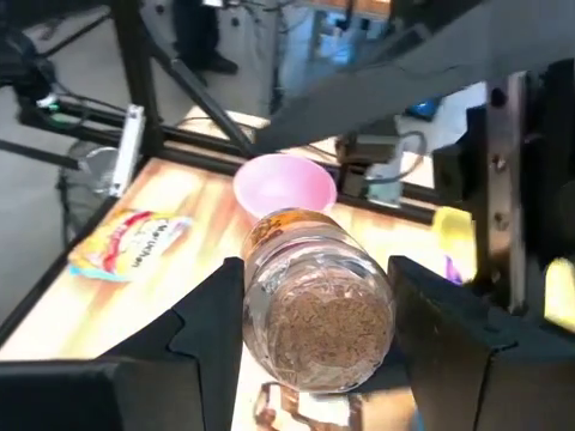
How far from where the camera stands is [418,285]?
93mm

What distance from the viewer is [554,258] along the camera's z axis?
0.132 metres

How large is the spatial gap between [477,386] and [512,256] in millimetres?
76

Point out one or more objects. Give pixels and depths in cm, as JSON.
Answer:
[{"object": "barcoded label", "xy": [288, 220], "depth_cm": 11.9}]

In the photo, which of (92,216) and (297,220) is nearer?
(297,220)

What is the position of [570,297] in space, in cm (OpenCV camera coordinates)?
(37.7, 10.9, 51.6)

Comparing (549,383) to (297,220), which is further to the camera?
(297,220)

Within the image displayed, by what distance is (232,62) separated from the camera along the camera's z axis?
98.82 inches

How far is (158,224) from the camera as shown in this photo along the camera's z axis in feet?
1.807

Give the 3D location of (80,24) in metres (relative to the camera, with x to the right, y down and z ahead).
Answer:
(-1.553, -1.437, 2.899)

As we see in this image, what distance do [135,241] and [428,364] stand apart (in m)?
0.494

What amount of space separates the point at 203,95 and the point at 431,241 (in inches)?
16.89

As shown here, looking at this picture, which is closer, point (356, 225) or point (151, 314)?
point (151, 314)

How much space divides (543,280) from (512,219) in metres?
0.029

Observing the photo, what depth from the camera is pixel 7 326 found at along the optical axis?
1.570 ft

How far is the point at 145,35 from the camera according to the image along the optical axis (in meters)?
0.543

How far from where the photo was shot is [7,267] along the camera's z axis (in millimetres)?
1474

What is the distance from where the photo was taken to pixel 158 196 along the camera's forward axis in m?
0.648
